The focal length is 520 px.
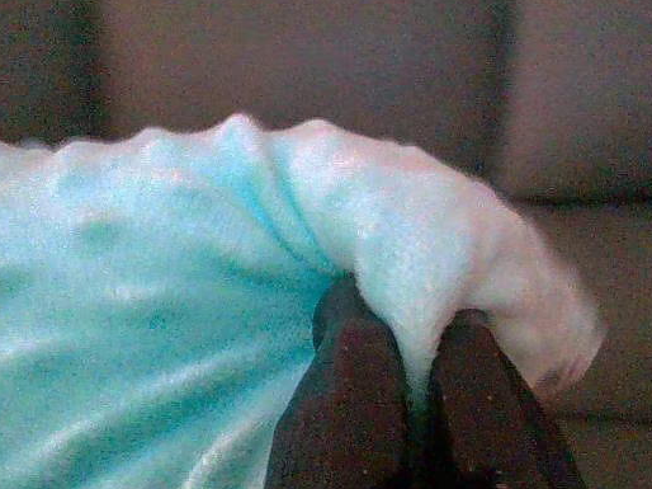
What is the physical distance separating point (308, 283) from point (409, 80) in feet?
1.54

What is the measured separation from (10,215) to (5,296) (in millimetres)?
18

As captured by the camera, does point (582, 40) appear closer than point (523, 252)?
No

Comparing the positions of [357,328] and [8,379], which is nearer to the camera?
[357,328]

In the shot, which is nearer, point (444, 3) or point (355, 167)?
point (355, 167)

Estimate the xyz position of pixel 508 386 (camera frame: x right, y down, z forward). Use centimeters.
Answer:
(2.4, 1.9, 6.6)

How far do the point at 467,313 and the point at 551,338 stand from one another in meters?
0.04

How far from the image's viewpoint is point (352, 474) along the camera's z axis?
0.06 meters

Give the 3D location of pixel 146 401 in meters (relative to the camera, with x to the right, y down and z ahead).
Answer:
(-0.033, 0.029, 0.096)

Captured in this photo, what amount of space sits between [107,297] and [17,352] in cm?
1.9

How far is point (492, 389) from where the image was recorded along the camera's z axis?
65 millimetres

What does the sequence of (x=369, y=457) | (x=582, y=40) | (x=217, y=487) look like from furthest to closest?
(x=582, y=40) > (x=217, y=487) > (x=369, y=457)

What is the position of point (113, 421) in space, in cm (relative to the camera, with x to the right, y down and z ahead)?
(-3.9, 3.2, 9.4)

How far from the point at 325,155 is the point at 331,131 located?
12 mm

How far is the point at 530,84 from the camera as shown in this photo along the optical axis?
0.51 metres

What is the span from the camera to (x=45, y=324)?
10.0cm

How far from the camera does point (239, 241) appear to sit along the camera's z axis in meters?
0.10

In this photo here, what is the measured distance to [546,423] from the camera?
0.06 meters

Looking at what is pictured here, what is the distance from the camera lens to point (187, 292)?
10.3cm

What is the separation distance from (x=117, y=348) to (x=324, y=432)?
0.06 m

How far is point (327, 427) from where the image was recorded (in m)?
0.06

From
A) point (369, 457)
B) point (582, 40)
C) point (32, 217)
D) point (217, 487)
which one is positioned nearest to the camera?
point (369, 457)

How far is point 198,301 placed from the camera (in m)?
0.10
